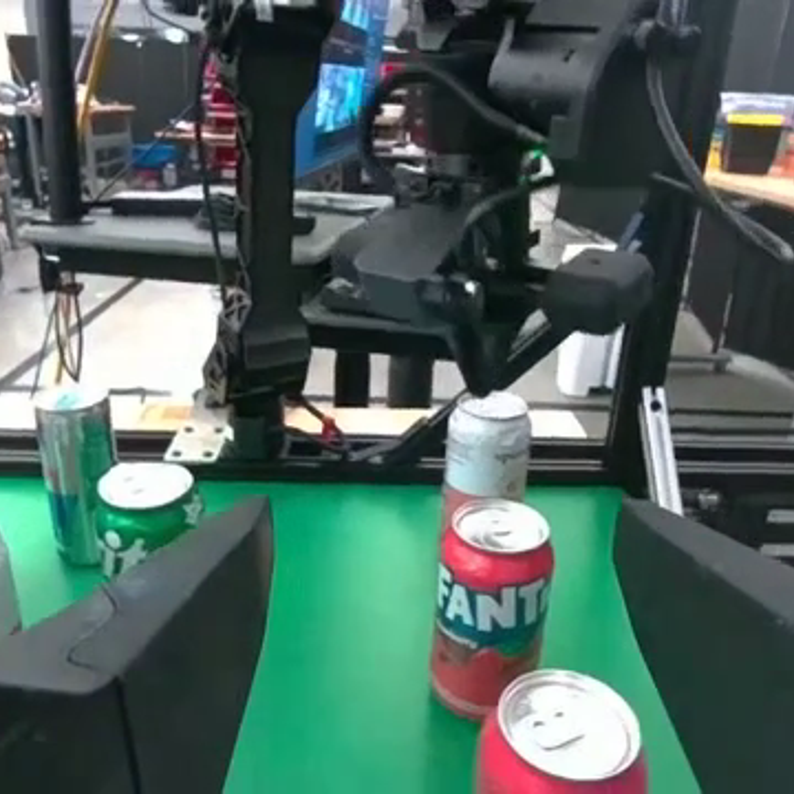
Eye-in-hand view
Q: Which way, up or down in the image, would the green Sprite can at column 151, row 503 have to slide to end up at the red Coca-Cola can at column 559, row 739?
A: down
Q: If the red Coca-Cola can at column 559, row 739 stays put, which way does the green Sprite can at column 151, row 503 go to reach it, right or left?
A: right
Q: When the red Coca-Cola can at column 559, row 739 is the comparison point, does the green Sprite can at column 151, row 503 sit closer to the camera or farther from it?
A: farther
